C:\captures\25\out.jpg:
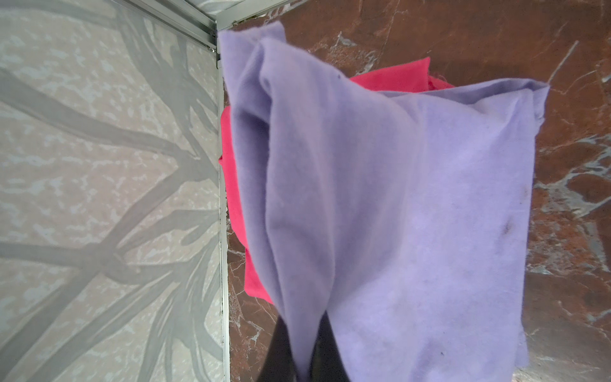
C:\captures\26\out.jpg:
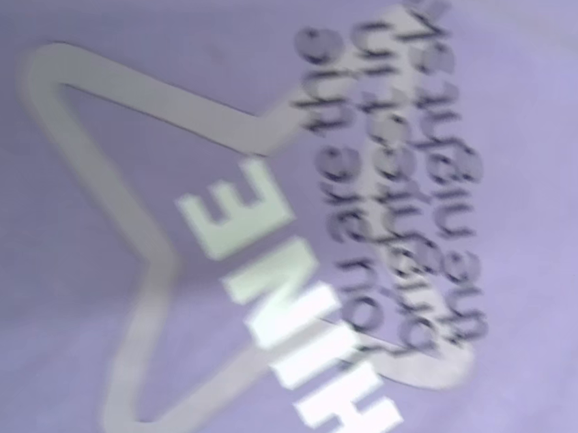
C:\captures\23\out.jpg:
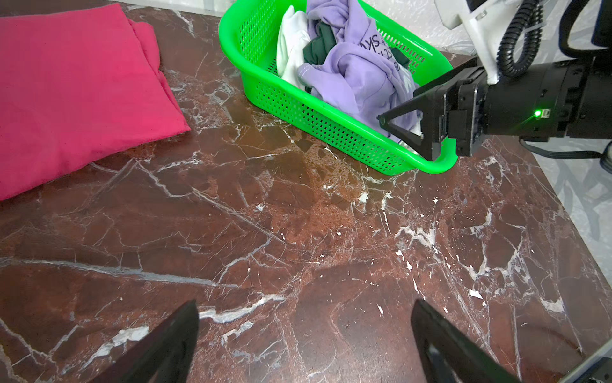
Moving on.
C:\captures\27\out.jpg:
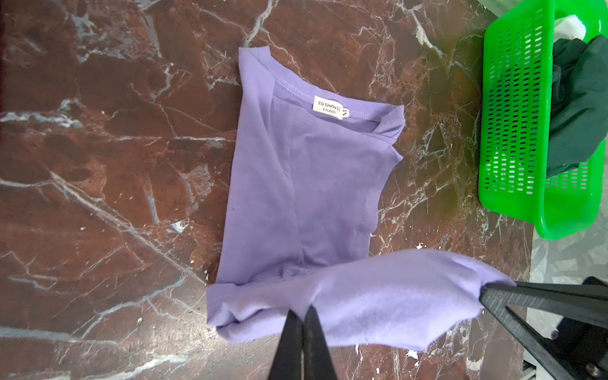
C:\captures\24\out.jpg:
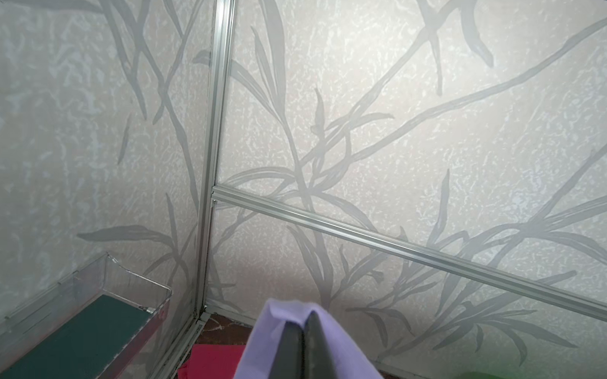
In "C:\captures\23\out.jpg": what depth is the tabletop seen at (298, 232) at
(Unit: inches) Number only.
12.1
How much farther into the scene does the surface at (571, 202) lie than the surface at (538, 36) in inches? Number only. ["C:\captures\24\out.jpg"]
3.9
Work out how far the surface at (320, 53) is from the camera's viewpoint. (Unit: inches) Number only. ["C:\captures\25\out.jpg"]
8.6
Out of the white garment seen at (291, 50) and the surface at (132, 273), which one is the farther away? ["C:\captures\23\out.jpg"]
white garment seen at (291, 50)
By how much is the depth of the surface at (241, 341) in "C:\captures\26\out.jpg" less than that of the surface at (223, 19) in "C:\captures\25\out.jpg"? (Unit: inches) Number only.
4.5
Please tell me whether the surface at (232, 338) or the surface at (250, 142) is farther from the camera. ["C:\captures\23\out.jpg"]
surface at (250, 142)
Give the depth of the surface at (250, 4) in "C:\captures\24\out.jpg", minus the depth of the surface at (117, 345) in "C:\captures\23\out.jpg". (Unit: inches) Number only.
12.8
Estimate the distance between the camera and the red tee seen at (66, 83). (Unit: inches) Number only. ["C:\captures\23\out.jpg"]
10.1
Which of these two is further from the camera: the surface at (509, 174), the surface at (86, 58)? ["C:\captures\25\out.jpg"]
surface at (86, 58)
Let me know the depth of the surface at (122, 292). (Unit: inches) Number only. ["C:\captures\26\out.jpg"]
7.1
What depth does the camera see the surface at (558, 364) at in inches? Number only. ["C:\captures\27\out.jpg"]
6.0
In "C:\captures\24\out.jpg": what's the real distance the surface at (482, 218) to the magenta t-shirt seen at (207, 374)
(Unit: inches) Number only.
29.7
